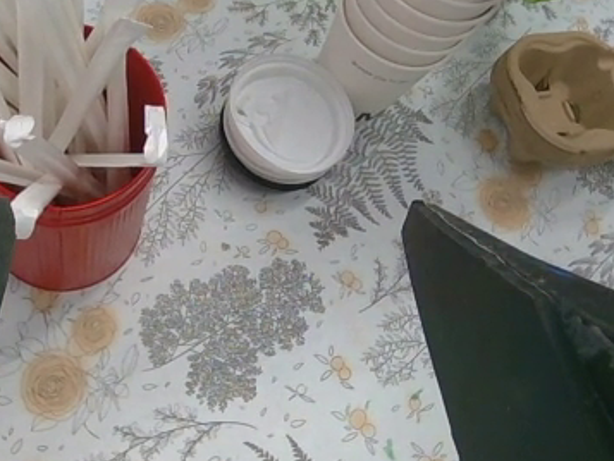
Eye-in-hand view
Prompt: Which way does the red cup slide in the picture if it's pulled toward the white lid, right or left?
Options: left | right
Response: right

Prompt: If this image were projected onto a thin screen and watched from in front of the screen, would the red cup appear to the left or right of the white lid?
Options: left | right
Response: left

